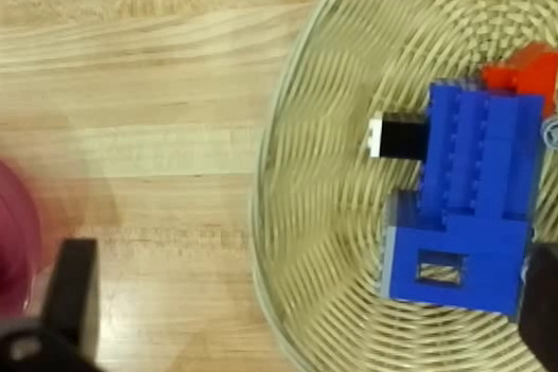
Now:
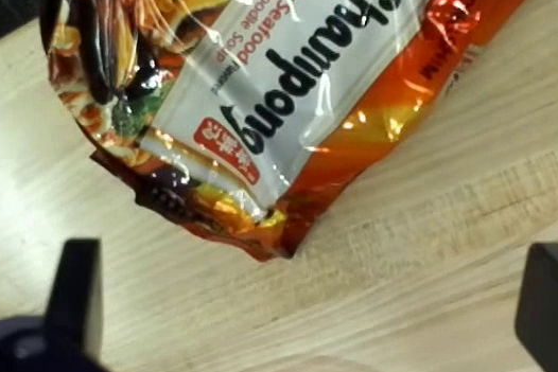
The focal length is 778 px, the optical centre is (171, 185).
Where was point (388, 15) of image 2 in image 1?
out of view
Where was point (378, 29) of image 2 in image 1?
out of view
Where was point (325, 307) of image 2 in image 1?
[24, 31]
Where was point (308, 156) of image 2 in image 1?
out of view
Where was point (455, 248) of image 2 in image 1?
[132, 11]
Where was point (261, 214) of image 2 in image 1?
out of view
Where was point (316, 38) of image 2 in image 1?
out of view
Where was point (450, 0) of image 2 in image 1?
out of view
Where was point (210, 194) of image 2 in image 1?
out of view
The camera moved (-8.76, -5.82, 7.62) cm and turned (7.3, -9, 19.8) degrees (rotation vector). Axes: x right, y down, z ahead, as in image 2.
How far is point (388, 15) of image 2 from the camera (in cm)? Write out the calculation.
Same point in image 1: out of view, so can't triangulate
Depth ~ 24.3 cm
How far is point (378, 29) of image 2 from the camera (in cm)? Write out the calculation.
Same point in image 1: out of view, so can't triangulate
Depth ~ 24.5 cm
